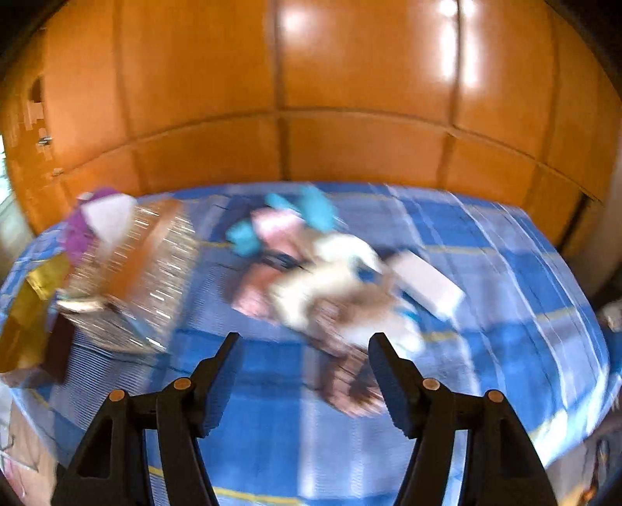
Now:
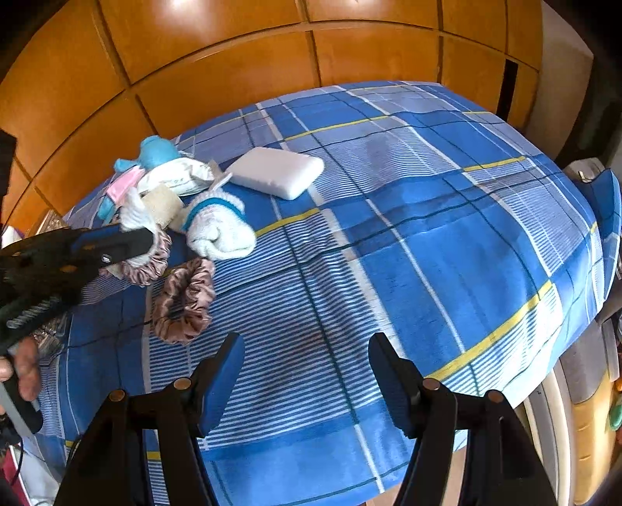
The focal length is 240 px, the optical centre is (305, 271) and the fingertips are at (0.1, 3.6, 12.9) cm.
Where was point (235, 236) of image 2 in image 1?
[409, 341]
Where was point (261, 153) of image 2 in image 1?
[417, 263]
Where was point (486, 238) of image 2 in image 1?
[540, 379]
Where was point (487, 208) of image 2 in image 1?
[544, 355]
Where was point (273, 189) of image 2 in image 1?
[426, 303]
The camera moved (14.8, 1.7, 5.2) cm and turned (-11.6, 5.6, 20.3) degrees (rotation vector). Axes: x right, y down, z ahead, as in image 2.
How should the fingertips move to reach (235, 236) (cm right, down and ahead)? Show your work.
Same point in image 1: (409, 341)
Lens distortion: too large to triangulate
Estimated depth: about 16.8 cm
Right of the camera: about -5.1 cm
Down from the camera: about -2.6 cm
From the fingertips = (right, down, depth) - fingertips = (-5.1, -2.6, 16.8) - (0.1, 3.6, 12.9) = (-5.2, -6.2, 3.9) cm
Between the fingers? no
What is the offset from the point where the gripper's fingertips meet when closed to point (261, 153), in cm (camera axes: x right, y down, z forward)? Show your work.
Same point in image 1: (417, 263)
Lens distortion: too large to triangulate
Estimated depth: about 24.5 cm
Right of the camera: about -5.0 cm
Down from the camera: about -13.5 cm
From the fingertips = (right, down, depth) - fingertips = (-5.0, -13.5, 24.5) - (0.1, 3.6, 12.9) = (-5.1, -17.1, 11.6) cm
Between the fingers? no
